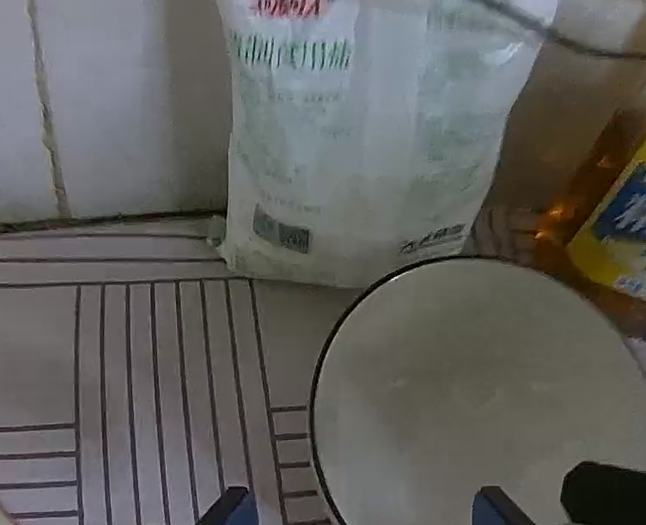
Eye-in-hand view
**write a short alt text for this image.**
a white printed bag and a pale, dark-rimmed round object on a line-patterned surface beside a tiled wall.

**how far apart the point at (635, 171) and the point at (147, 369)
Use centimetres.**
Around 21.0 cm.

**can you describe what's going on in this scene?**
a pale round dish or lid with a dark rim sits on a light surface patterned with dark lines. behind it, a white plastic bag with green and red printing stands near a tiled wall, and an amber container with a yellow and blue label is off to the right. dark gripper tips poke in along the bottom edge.

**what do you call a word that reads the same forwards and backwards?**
it's called a palindrome, like "level".

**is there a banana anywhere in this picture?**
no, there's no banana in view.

